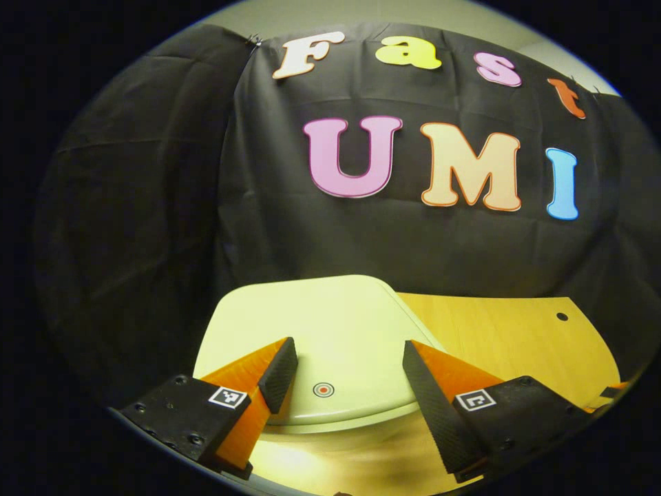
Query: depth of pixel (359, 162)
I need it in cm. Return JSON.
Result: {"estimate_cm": 62.6}
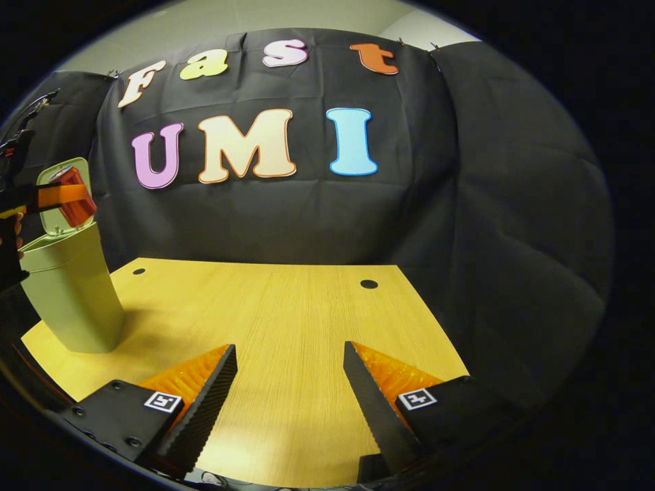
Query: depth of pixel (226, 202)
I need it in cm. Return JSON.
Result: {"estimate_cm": 68.6}
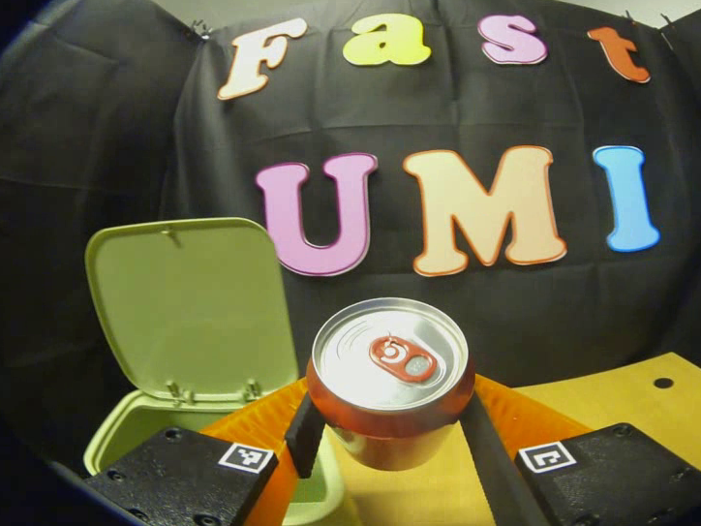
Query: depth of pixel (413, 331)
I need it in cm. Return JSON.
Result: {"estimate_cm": 11.3}
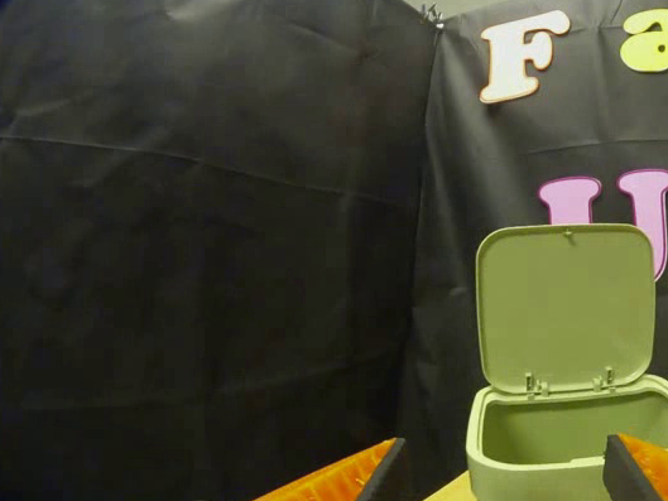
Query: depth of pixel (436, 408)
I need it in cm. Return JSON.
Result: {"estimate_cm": 102.8}
